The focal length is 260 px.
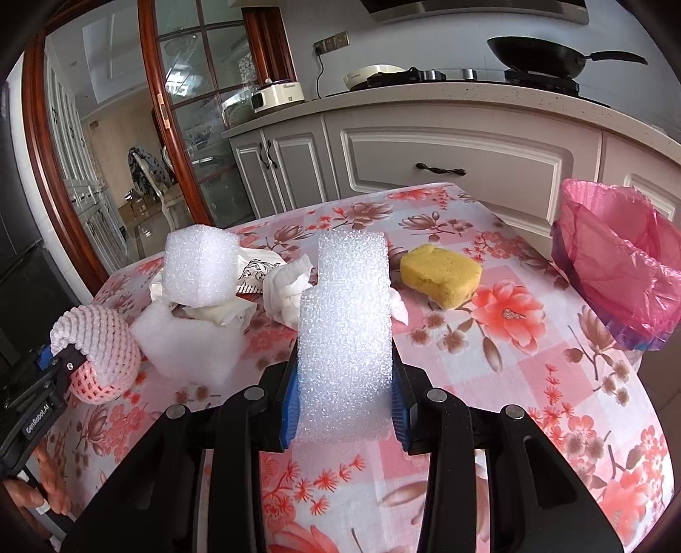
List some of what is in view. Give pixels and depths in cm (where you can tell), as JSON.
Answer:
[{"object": "black wok", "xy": [549, 53]}, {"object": "gas hob", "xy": [425, 76], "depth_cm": 48.0}, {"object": "floral tabletop", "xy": [531, 383], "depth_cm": 14.3}, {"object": "wood-framed glass door", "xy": [183, 127]}, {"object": "pink-lined bin", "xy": [616, 264]}, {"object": "white foam strip", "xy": [347, 340], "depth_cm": 9.5}]

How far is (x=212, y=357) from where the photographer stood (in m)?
0.211

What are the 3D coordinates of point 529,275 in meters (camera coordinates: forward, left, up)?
(0.224, -0.196, 0.006)

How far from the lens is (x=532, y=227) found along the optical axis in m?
0.458

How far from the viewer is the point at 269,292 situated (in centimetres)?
21.4

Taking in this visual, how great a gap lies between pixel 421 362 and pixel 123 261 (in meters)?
2.970

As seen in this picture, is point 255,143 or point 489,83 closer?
point 489,83

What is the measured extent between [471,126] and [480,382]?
505 millimetres

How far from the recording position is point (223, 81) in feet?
3.672

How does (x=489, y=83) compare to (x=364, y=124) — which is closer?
(x=489, y=83)

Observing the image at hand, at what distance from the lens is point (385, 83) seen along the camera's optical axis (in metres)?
0.660

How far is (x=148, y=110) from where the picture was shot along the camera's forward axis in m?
3.447

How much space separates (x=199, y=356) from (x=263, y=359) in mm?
62

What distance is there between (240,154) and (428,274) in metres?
1.280

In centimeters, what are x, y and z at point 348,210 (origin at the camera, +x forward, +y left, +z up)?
(41.0, -1.0, 11.2)

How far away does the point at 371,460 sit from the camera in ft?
0.438

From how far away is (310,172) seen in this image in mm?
889

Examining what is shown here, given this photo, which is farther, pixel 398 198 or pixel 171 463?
pixel 398 198
